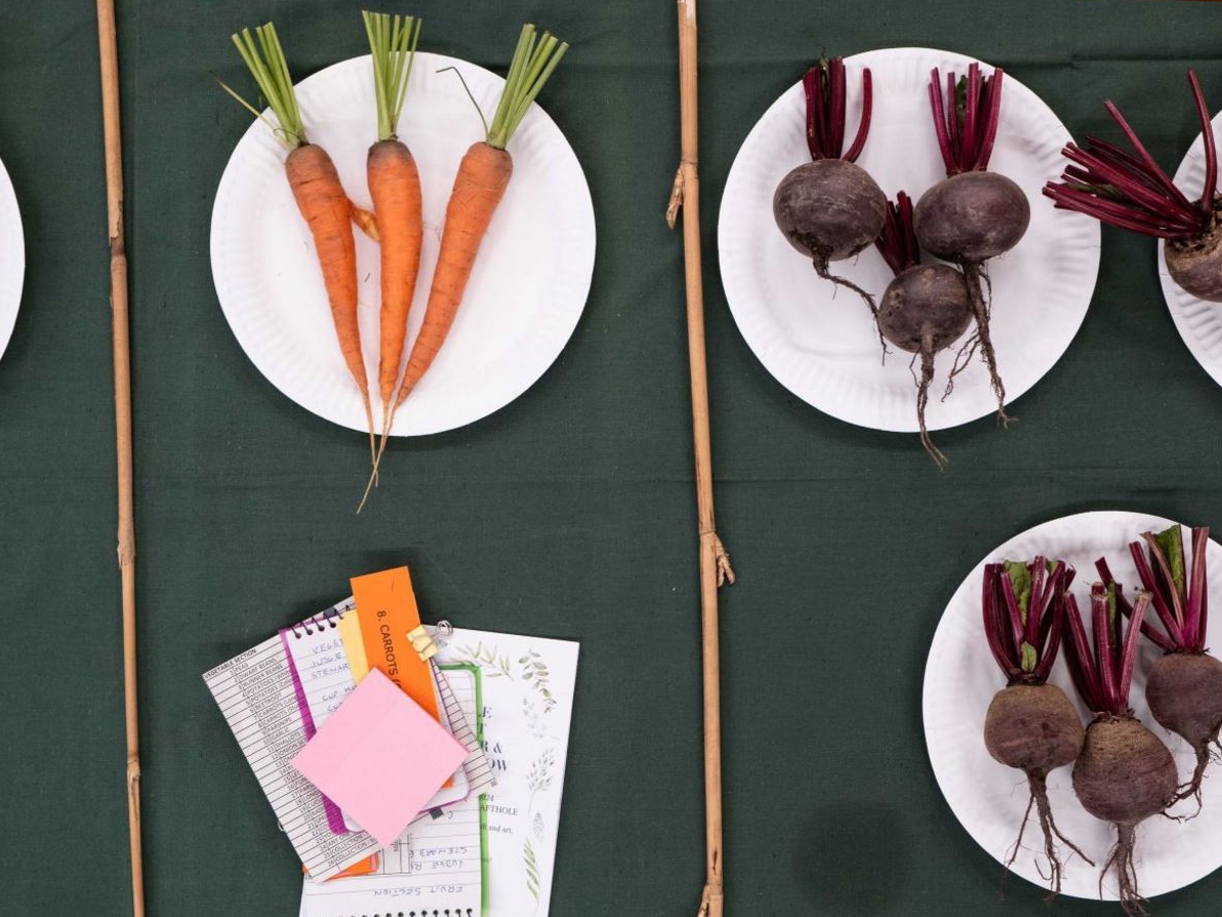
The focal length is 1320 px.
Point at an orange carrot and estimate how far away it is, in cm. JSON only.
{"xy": [313, 194], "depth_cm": 79.4}
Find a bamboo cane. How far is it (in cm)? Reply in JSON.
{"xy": [697, 344], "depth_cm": 81.6}
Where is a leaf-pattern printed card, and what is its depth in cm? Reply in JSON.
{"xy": [507, 827], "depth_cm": 82.0}
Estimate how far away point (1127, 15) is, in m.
0.841
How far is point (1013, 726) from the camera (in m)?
0.774
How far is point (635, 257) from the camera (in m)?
0.835
